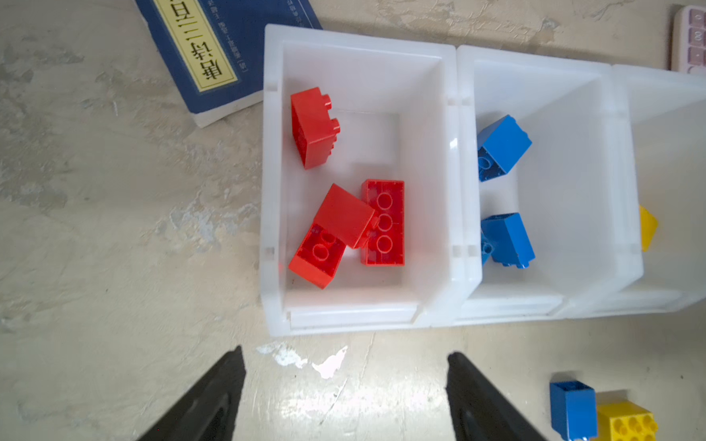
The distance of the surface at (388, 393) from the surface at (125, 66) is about 0.326 metres.
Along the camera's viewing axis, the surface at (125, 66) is 0.206 metres out.
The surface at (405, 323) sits 0.199 metres from the camera.
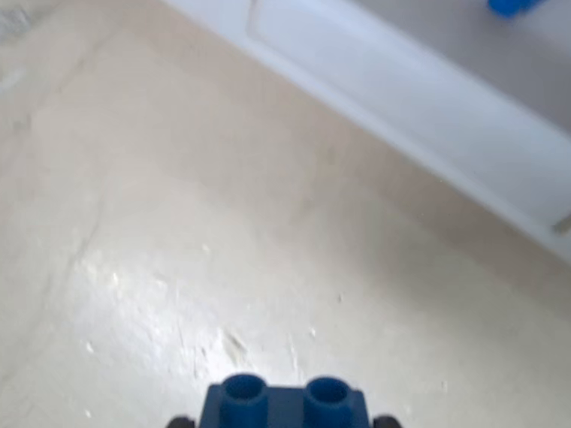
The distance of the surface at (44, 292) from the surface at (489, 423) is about 0.156 metres.
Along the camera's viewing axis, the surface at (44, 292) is 0.187 metres out.
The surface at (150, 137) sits 0.174 metres from the camera.
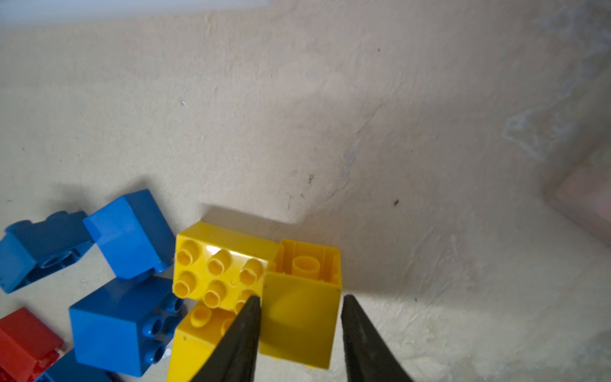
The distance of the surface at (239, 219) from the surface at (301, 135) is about 0.055 metres.
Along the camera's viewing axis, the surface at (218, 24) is 0.103 metres out.
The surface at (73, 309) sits 0.111 metres from the camera.
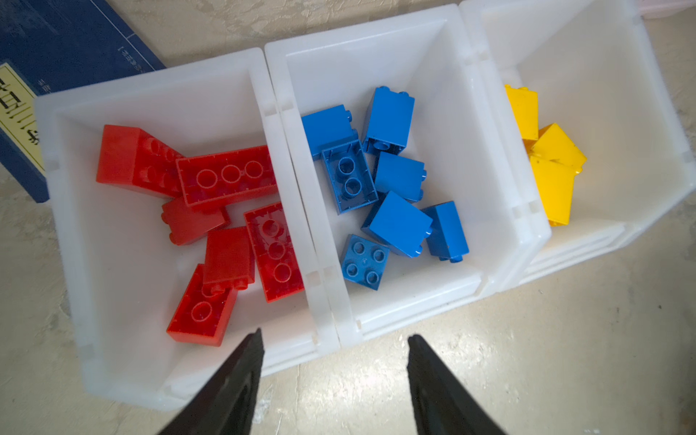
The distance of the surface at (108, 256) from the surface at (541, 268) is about 0.274 metres.
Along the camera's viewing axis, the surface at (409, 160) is 0.199 metres out.
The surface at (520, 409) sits 0.204 metres from the camera.
